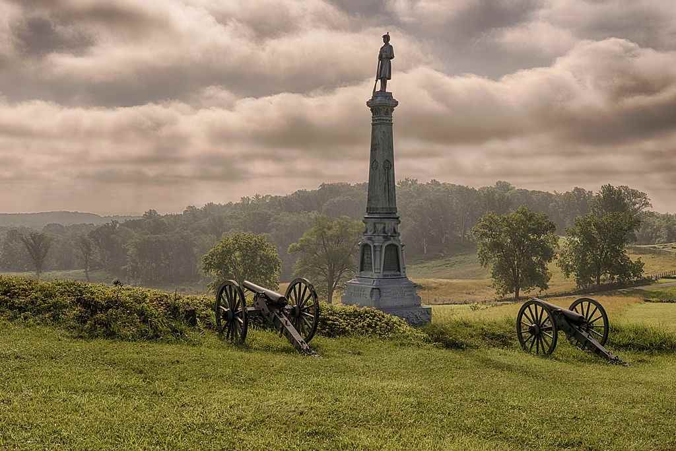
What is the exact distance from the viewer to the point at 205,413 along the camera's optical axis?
8211mm

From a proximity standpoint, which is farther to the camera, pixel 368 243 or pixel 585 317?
pixel 368 243

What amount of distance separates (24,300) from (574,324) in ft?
48.0

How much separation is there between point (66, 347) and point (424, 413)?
736cm

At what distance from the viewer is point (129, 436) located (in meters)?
7.41

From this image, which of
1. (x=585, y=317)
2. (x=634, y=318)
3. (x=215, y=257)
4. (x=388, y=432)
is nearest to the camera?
(x=388, y=432)

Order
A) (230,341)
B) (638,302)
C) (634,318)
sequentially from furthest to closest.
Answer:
1. (638,302)
2. (634,318)
3. (230,341)

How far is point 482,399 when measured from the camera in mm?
9906

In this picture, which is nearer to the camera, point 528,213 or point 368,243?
point 368,243

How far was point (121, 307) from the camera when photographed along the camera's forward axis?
1326 centimetres

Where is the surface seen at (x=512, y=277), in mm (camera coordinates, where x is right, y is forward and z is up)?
(15072, 45625, -4502)

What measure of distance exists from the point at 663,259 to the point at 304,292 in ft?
217

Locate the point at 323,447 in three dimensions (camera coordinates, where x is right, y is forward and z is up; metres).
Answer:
(-0.20, 7.48, -3.14)

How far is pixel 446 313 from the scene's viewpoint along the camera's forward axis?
1135 inches

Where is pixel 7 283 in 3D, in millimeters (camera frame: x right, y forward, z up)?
(-8913, 14258, -1567)

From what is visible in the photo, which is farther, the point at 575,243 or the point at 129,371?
the point at 575,243

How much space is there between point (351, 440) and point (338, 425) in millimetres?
536

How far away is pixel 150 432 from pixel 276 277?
119ft

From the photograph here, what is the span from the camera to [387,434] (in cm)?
796

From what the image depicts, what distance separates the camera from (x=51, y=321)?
1262 centimetres

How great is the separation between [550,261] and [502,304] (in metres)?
11.9

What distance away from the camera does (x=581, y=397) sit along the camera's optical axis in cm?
1056

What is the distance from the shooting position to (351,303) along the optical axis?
22500 millimetres
